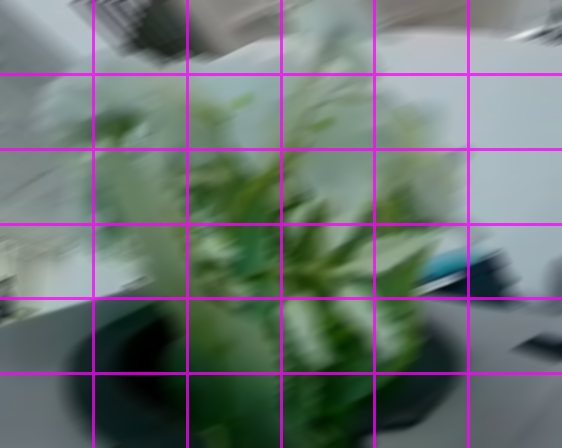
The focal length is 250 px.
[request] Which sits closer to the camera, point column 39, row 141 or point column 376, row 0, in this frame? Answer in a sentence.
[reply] Point column 39, row 141 is in front.
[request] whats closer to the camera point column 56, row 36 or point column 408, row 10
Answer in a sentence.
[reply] Point column 56, row 36 is nearer the lens.
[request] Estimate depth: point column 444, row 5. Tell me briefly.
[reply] 426 cm, roughly.
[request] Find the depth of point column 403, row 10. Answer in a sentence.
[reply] The depth is 438 cm.
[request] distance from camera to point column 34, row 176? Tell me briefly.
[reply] Close to 236 cm.
